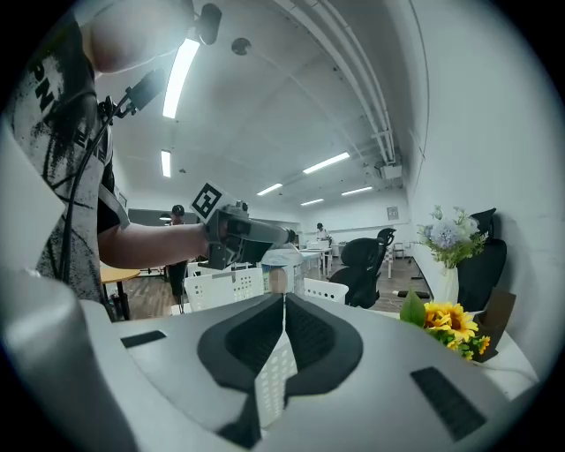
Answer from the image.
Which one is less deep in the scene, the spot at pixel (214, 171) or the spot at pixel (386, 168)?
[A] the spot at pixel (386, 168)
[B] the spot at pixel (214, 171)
[A] the spot at pixel (386, 168)
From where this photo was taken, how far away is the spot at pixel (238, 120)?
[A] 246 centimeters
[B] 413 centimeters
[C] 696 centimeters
[A] 246 centimeters
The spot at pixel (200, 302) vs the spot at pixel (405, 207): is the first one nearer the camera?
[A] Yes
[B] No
[A] Yes
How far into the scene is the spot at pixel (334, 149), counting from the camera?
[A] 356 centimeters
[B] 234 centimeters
[A] 356 centimeters
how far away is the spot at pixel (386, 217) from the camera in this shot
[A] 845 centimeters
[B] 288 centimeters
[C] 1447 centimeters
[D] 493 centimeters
[D] 493 centimeters
